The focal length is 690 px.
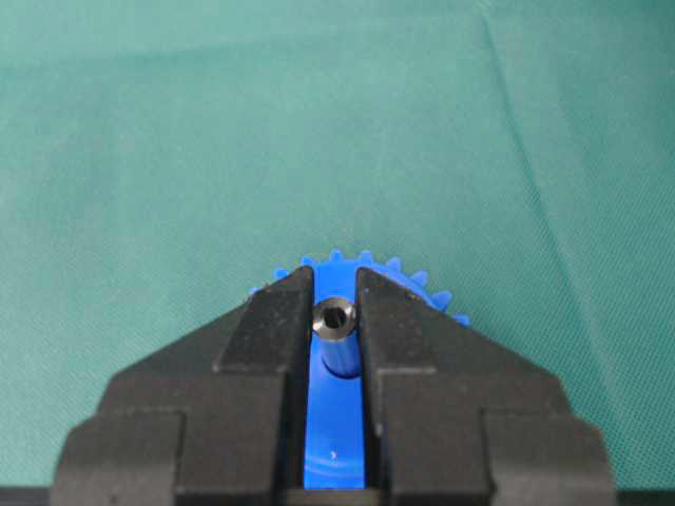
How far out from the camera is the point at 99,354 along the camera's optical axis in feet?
0.771

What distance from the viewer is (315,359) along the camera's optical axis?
18.8 cm

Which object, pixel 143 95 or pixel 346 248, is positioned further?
pixel 143 95

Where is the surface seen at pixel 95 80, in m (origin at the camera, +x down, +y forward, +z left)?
(-0.077, 0.288, 0.100)

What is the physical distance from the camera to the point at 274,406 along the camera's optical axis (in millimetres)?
90

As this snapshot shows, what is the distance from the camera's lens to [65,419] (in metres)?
0.226

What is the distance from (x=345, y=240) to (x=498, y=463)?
0.177m

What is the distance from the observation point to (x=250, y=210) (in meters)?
0.259

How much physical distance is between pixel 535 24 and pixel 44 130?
0.210 metres

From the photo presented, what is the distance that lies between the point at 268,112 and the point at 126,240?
0.077 m

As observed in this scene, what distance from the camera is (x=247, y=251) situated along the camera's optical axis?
0.251 meters

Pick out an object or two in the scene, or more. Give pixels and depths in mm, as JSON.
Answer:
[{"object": "shaft", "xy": [334, 316], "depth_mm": 154}, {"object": "medium gear", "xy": [334, 416], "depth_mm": 181}]

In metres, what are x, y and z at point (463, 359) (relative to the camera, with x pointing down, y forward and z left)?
(0.014, 0.100, -0.019)

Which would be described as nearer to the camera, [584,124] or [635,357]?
[635,357]

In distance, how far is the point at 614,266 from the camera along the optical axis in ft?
0.803

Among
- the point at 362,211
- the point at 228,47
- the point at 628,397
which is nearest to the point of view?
the point at 628,397

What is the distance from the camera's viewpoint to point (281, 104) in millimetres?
280

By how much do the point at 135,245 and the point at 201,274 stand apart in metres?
0.028
